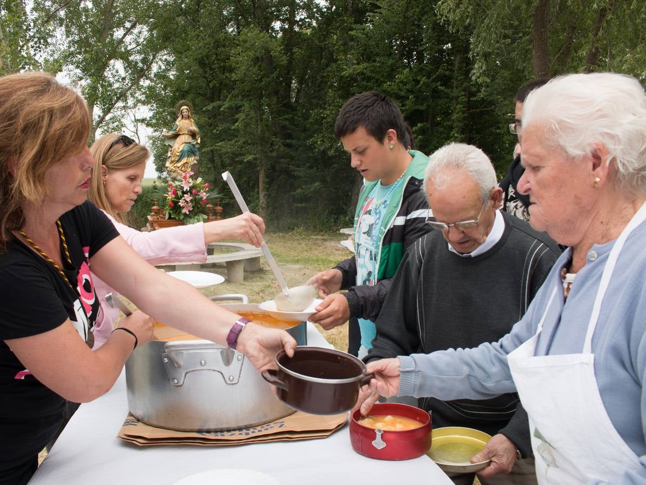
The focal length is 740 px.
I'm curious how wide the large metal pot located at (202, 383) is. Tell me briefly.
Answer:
1.4 feet wide.
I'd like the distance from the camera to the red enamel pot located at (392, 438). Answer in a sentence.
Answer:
Its depth is about 5.5 feet.
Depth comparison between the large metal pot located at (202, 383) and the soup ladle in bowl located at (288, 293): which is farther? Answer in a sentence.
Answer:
My answer is the soup ladle in bowl.
